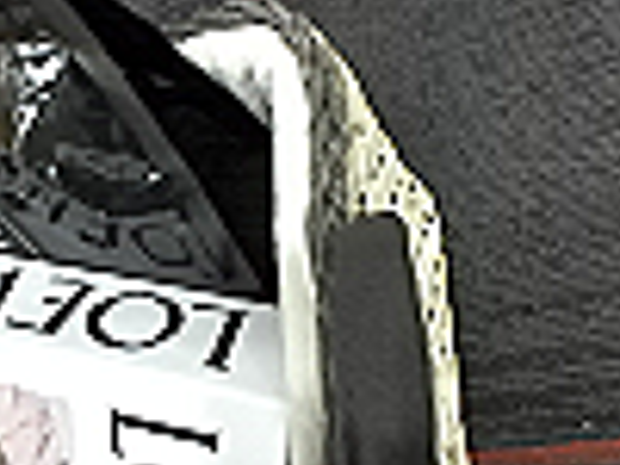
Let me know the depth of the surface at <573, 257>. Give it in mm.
Close to 269mm.

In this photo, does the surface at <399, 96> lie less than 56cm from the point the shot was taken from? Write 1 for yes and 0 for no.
1

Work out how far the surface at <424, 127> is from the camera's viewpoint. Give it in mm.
The depth is 317mm.

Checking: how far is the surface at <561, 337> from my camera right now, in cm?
26.2cm from the camera.

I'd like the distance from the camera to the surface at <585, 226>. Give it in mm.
The camera is 271mm from the surface at <585, 226>.

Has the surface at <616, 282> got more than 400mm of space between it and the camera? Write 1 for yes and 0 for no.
0

